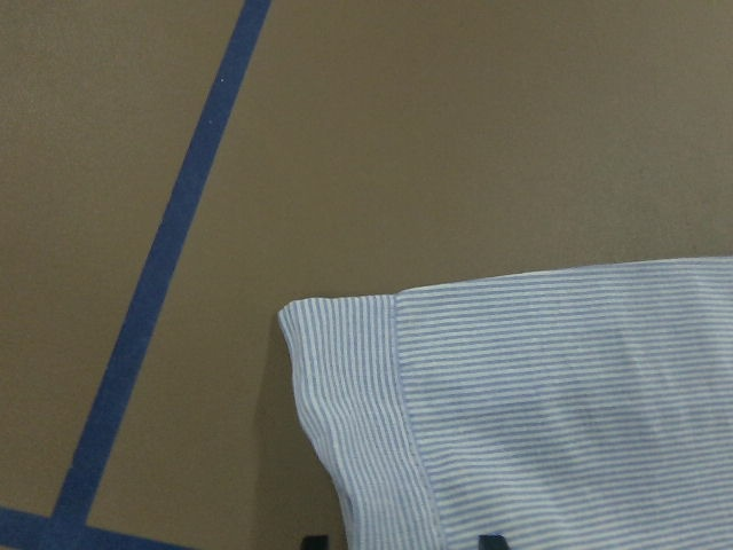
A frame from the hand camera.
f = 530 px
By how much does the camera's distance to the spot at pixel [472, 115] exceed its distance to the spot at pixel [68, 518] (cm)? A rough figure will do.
7cm
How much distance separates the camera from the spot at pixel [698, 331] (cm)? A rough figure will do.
21cm
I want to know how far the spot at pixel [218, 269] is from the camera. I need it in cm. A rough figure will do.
19cm
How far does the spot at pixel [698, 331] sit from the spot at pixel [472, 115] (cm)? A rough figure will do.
13cm
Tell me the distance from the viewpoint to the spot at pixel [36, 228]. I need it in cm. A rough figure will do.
18cm
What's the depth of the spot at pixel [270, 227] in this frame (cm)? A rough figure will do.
19cm
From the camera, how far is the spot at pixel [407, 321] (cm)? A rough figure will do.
19cm
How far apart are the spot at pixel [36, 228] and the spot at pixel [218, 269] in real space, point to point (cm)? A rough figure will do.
6cm
